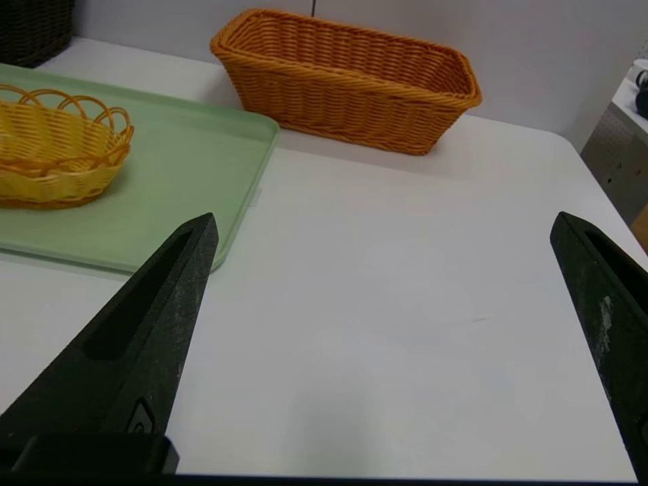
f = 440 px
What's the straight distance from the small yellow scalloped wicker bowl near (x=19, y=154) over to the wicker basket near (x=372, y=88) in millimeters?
319 millimeters
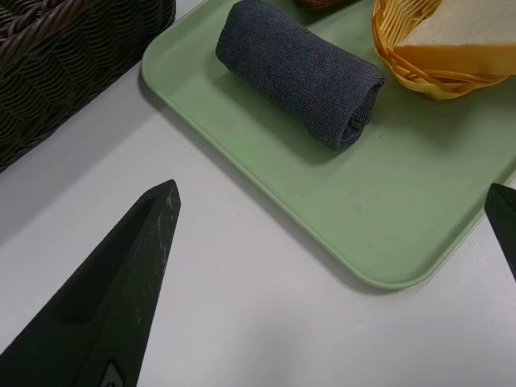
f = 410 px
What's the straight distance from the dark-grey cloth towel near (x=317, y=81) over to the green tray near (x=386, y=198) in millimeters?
88 millimeters
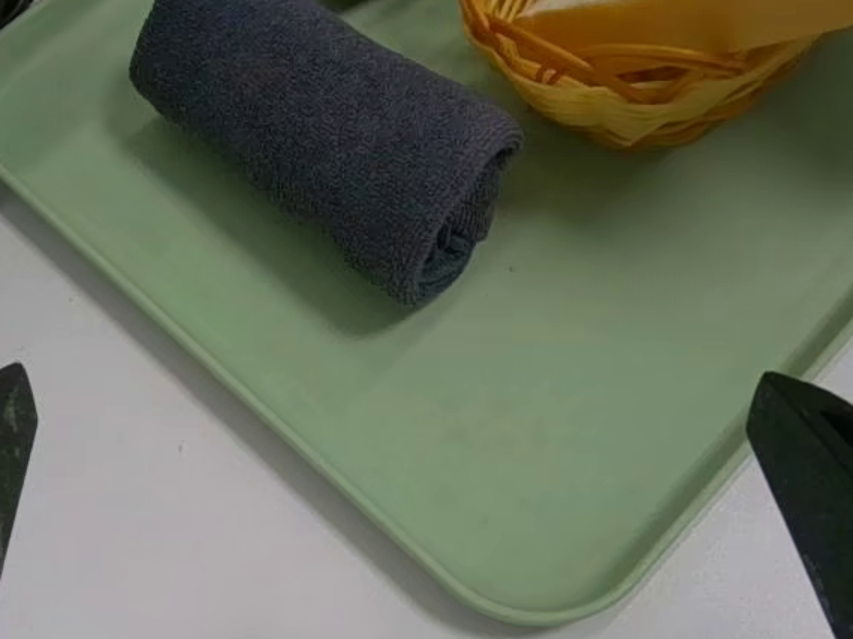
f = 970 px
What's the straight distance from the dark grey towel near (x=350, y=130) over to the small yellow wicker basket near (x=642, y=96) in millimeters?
77 millimeters
